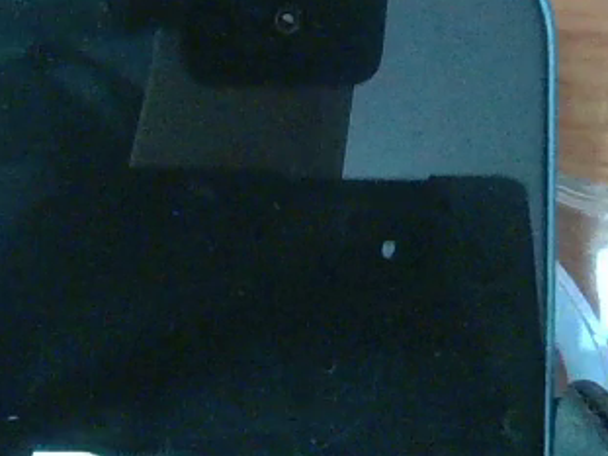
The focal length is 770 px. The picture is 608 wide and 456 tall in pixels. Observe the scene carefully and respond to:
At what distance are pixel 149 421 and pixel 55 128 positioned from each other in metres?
0.035

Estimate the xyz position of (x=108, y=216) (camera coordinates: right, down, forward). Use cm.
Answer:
(-2.1, -0.1, 8.2)

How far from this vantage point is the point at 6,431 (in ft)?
0.291

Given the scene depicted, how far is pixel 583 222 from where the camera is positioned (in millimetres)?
96

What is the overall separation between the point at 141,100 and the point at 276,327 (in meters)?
0.029

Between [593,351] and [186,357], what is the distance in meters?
0.051

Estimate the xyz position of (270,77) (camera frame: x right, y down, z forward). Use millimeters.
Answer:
(-3, -15, 78)

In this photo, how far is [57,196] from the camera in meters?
0.081

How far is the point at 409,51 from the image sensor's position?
7.7cm

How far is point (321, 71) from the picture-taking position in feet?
0.254

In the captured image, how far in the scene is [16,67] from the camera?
0.077 meters

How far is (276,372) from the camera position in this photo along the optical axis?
3.44 inches

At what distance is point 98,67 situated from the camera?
0.077m

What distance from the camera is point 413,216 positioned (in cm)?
8.2

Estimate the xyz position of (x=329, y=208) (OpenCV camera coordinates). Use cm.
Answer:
(0.3, -0.2, 8.2)

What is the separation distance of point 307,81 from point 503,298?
0.031 meters

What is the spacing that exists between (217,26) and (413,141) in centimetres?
2.3
